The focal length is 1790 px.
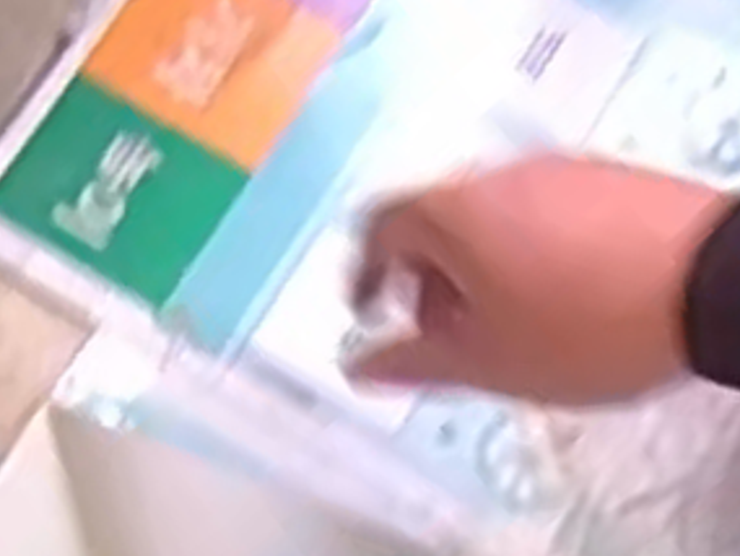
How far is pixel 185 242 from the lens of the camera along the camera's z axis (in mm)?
677

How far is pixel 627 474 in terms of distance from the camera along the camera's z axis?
64.8cm

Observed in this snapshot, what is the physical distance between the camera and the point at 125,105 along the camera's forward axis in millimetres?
688

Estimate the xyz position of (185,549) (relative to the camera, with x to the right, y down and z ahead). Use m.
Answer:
(-0.062, 0.092, 0.598)

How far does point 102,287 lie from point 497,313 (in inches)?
8.60

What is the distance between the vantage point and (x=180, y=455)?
61.4 centimetres

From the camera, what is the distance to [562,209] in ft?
1.638

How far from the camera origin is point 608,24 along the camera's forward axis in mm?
716

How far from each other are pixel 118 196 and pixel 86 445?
0.340 feet

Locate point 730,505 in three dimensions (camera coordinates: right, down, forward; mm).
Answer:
(126, 81, 648)

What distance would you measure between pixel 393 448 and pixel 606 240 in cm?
18.5

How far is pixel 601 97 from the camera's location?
70.6 cm

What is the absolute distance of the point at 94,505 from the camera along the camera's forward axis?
0.624 meters

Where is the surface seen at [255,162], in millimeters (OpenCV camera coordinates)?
(-44, -44, 690)

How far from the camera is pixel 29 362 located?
65.8 cm
